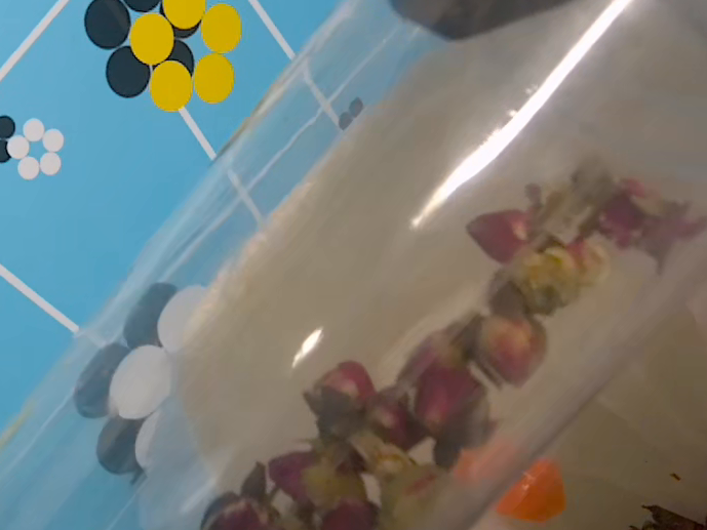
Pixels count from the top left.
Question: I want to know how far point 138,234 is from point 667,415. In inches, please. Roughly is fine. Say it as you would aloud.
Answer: Thirteen inches

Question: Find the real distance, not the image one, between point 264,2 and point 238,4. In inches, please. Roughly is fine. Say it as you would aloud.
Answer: One inch

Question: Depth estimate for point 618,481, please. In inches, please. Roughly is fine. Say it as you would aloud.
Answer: Fourteen inches

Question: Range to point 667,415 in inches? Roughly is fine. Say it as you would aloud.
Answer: Thirteen inches

